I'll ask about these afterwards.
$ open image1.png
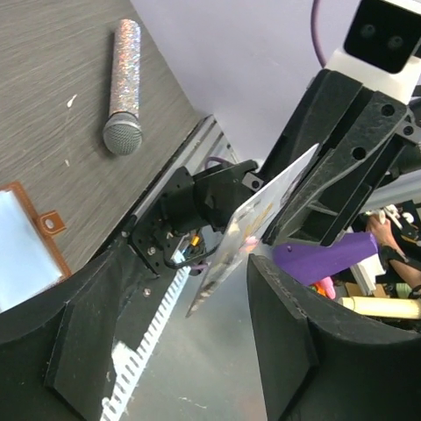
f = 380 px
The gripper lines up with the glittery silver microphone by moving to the left.
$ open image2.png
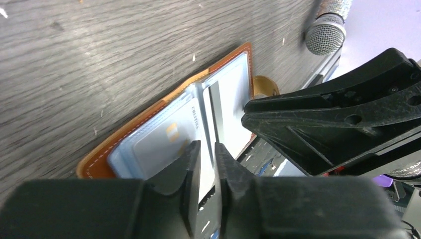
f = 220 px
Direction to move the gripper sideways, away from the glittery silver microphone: left.
